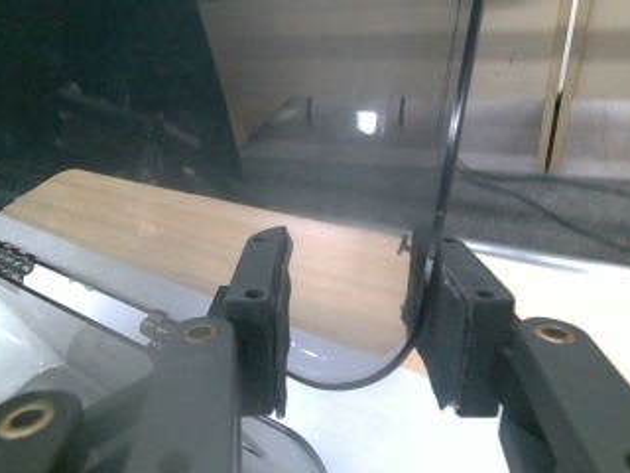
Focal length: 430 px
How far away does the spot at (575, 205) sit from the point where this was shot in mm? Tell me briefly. 1190 mm.
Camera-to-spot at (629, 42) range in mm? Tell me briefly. Somewhere near 994 mm.
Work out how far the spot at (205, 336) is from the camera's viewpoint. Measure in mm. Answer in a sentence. Its depth is about 69 mm.
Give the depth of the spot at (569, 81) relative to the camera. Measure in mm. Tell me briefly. Close to 1104 mm.
